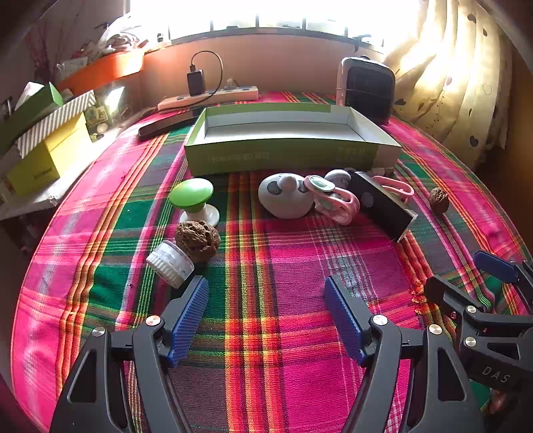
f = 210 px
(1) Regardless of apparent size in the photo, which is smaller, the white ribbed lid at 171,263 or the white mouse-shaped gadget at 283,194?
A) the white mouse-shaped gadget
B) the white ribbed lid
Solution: B
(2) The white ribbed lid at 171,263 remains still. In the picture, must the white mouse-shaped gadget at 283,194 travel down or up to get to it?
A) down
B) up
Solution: A
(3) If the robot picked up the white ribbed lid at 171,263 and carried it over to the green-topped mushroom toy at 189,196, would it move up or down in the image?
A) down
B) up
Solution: B
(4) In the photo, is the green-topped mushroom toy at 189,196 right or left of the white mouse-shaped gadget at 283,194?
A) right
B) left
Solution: B
